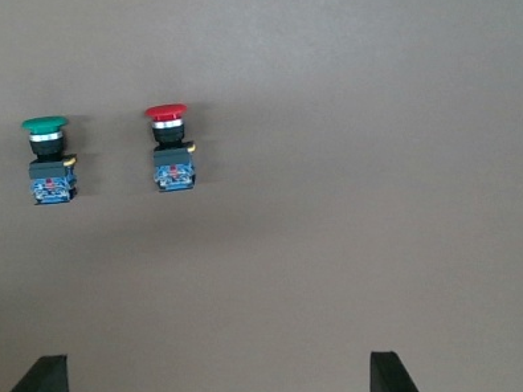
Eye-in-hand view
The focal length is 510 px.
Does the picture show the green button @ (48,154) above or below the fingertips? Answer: above
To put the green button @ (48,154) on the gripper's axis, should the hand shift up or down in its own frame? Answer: up
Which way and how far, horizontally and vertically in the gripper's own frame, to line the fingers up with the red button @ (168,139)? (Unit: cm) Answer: left by 6.4 centimeters, up by 5.7 centimeters
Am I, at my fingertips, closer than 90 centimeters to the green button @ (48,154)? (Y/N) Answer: Y
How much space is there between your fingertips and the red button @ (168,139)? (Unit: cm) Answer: about 32.7 centimeters
